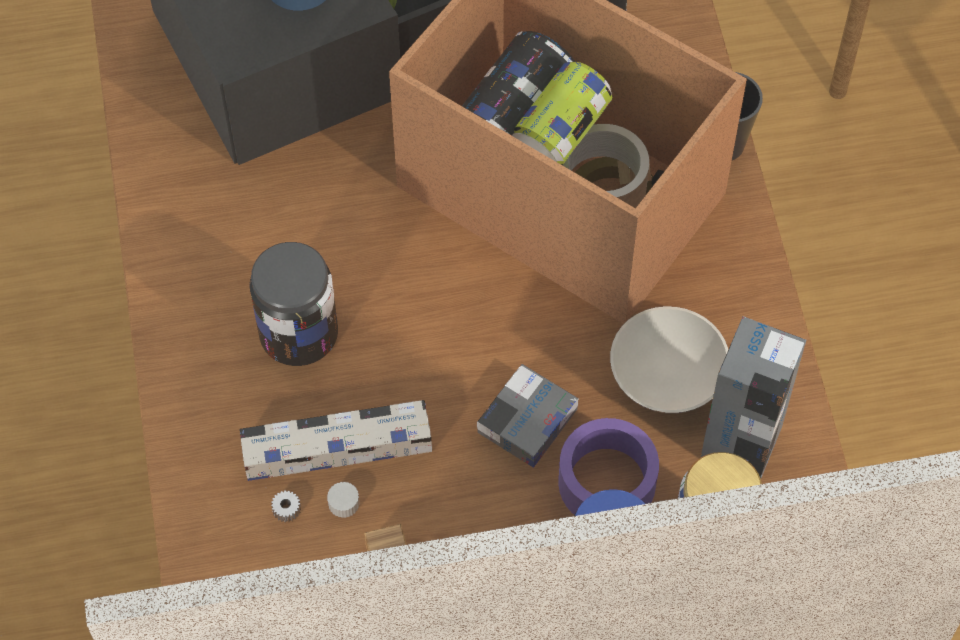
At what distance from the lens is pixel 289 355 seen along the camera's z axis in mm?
2244

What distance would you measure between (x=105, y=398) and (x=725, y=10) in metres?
1.170

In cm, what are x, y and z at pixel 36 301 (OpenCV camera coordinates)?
(-66.3, -2.8, 322.7)

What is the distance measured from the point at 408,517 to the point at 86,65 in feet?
4.878

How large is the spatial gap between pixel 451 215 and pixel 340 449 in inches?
12.37

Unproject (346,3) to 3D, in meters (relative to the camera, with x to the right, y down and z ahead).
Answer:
(-0.142, -0.338, 2.304)

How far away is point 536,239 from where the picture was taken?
2.267 meters

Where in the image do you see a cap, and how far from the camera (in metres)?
[343, 499], 2.179 metres

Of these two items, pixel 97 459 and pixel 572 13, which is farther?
pixel 97 459

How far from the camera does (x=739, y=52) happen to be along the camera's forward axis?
3438 mm

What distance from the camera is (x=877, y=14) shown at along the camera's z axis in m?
3.473

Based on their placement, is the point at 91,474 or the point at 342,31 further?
the point at 91,474

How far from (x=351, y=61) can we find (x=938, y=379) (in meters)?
1.218

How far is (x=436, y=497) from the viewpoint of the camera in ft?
7.215

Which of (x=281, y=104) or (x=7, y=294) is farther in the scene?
(x=7, y=294)

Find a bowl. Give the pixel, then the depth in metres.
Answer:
(668, 359), 2.269 metres

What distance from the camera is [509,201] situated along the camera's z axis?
2239 millimetres

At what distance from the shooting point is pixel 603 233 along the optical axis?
2.167 m

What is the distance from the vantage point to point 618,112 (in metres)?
2.362
